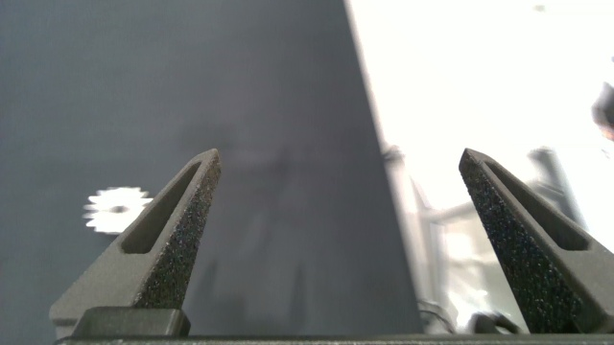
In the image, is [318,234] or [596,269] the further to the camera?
[318,234]

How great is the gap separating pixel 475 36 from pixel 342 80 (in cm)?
23.2

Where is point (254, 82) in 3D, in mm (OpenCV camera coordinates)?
(-78, -125, 432)

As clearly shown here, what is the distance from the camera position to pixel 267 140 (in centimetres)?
40.5

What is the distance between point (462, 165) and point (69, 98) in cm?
42.1

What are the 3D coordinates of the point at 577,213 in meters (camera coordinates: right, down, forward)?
(0.343, 0.052, 0.398)

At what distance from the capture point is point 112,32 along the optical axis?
0.40 m

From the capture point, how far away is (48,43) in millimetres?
371

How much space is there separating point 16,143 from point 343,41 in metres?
0.43

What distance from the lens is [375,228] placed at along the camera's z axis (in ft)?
1.25

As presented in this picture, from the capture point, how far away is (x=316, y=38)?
479mm

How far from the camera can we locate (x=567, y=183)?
41.1 cm

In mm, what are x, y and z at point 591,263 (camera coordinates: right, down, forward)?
(65, 21, 72)

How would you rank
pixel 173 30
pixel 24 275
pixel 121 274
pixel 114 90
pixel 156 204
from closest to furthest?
pixel 121 274 < pixel 156 204 < pixel 24 275 < pixel 114 90 < pixel 173 30

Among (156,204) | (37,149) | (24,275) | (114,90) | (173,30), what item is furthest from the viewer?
(173,30)

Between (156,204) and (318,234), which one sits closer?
(156,204)

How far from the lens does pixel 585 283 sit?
6.7 cm

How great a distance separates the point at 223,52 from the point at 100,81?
0.514ft

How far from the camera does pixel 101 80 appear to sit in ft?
1.23

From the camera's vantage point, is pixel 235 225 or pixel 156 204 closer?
pixel 156 204

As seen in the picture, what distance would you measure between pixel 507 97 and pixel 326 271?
37.4cm

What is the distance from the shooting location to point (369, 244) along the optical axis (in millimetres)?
373
